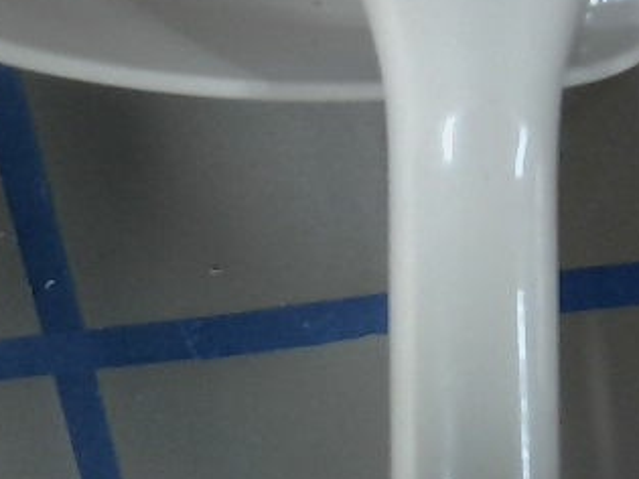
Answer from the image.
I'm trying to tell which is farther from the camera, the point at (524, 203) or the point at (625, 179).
the point at (625, 179)
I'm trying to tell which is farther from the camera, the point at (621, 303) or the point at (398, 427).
the point at (621, 303)
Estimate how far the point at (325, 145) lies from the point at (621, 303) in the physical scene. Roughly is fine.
0.07 metres
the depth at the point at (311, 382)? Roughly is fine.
0.21 metres
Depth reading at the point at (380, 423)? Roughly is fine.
0.22 metres
